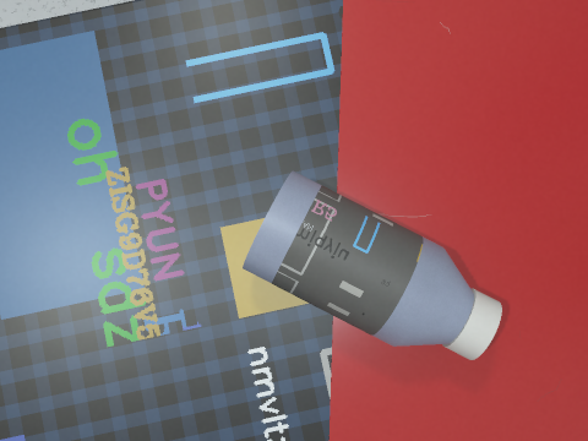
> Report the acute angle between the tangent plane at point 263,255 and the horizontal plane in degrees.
39
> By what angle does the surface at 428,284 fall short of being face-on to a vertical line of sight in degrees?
11
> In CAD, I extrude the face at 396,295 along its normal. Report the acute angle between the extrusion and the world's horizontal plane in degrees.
78
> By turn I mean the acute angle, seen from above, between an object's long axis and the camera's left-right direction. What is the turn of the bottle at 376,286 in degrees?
27
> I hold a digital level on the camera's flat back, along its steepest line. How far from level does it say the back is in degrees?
5
